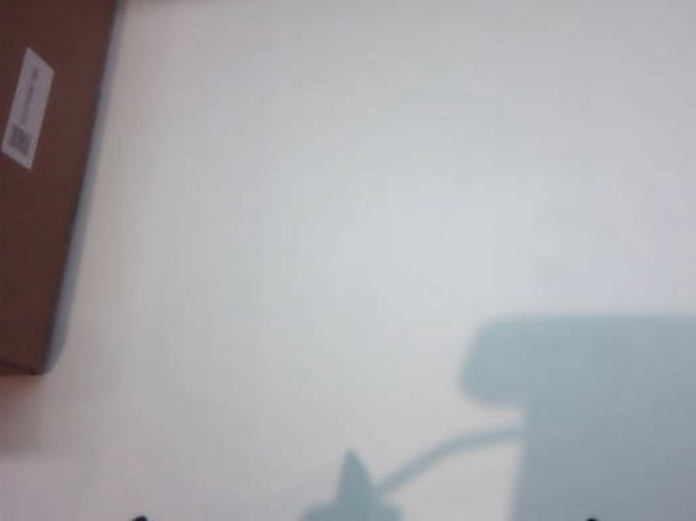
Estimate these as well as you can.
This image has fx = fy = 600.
Taking depth into account, what's the distance between the box at (40, 188) and the white label at (27, 108)? Roughly 2.8 centimetres in a straight line.
how far away is the white label at (27, 108) from the camera in this shot 21.4 centimetres, roughly.
What's the z-distance of the box at (40, 188) from the camera? Its depth is about 21.7 centimetres.
